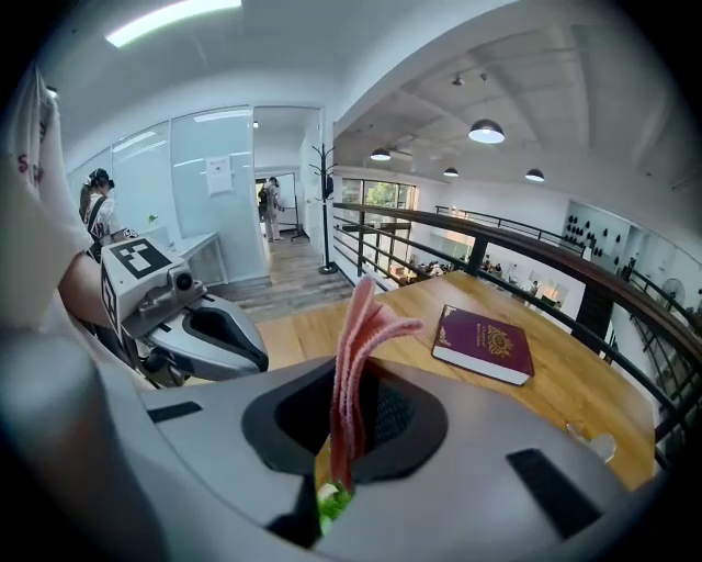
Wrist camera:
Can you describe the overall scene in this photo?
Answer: A gripper is working over a table on an upper level beside a dark railing, with a maroon hardcover book lying on the tabletop. Behind it are frosted glass partitions, an open doorway and a couple of people, while the right side overlooks a bright, white-walled open area with hanging dome lamps.
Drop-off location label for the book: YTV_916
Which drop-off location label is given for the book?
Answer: The drop-off location label for the book is YTV_916.
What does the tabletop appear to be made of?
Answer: Wood
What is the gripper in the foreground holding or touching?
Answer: A folded pink cloth
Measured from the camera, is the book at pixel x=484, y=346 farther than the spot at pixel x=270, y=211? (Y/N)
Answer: N
